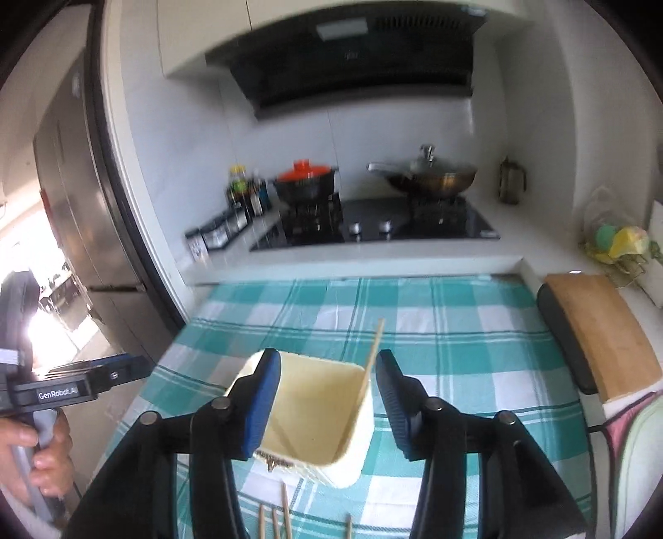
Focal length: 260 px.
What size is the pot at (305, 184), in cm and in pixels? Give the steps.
Real size ≈ 20.6 cm
Edges: (274, 187), (334, 176)
Size in pixels = √((334 - 274)² + (187 - 176)²) = 61 px
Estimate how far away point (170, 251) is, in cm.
72.8
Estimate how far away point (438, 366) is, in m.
0.392
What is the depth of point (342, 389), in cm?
30.4
